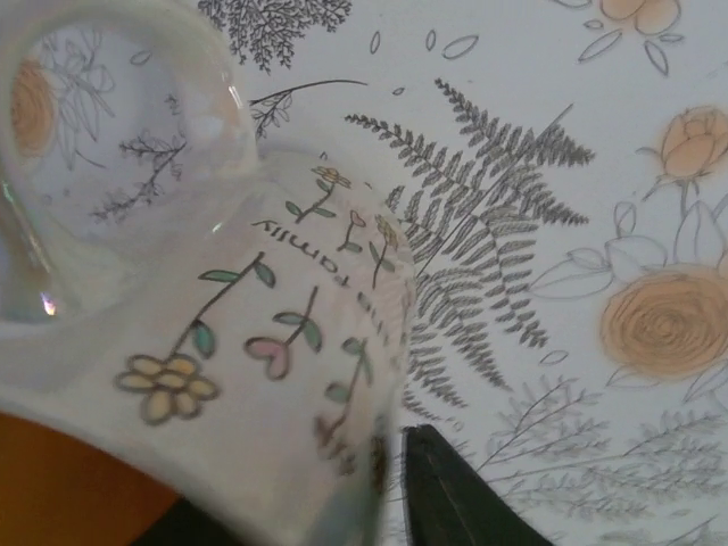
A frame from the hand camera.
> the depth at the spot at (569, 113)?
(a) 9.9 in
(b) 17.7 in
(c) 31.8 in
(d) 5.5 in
(d)
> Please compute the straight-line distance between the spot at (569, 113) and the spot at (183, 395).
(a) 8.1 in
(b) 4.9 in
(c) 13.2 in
(b)
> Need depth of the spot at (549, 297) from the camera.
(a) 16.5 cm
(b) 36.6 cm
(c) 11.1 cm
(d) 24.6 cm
(a)
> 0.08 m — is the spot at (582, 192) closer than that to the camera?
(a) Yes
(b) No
(b)
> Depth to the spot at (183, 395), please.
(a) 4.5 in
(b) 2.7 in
(b)
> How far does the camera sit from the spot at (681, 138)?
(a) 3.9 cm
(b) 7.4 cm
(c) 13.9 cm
(c)
